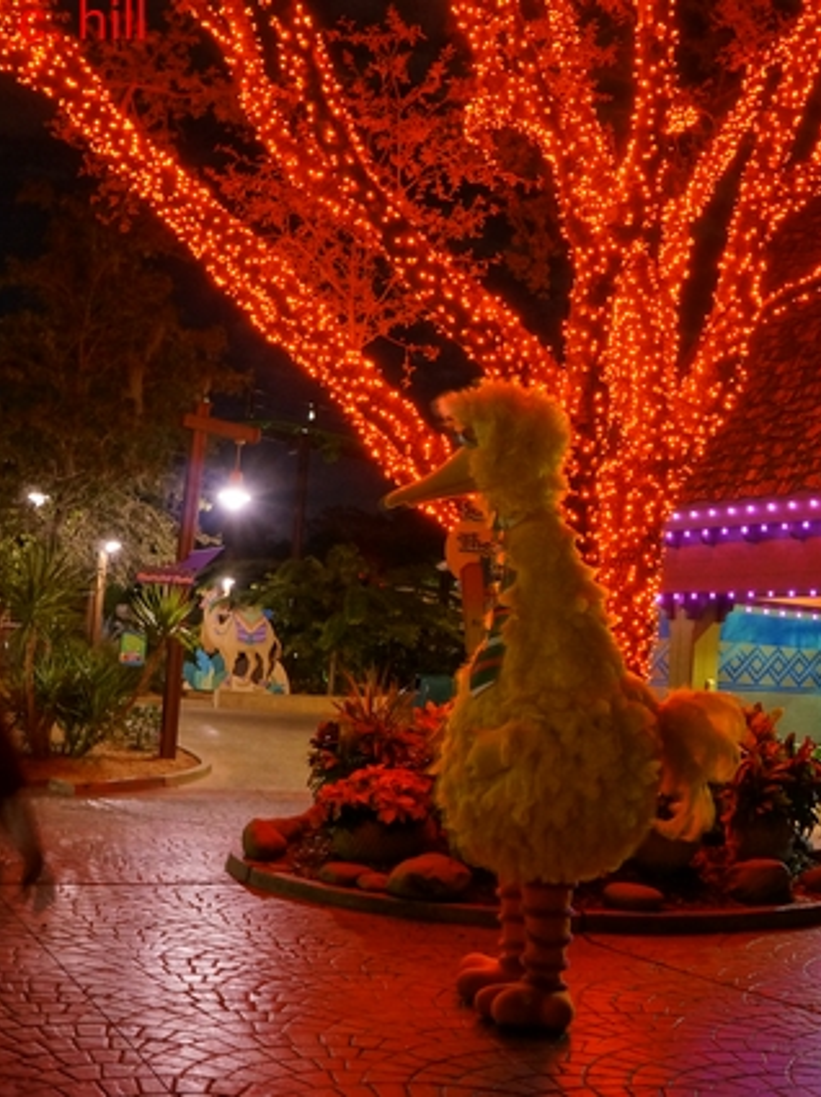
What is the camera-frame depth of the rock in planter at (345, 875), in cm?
993.8
